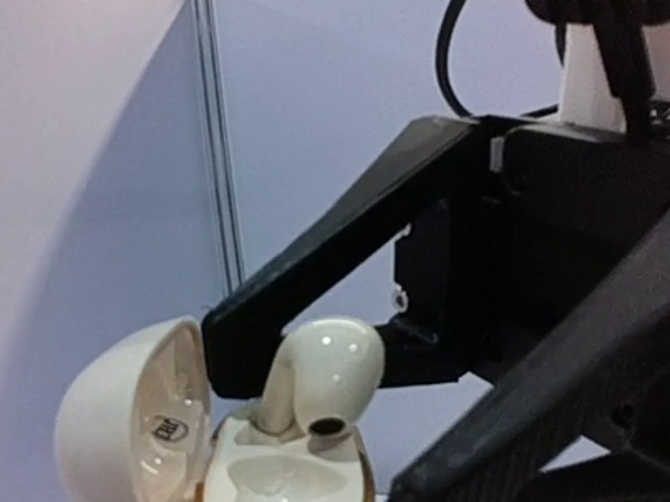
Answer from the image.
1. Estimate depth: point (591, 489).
It's about 8.1 cm away.
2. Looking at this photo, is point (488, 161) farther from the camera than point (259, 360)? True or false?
true
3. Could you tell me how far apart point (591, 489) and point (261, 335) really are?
roughly 6.8 cm
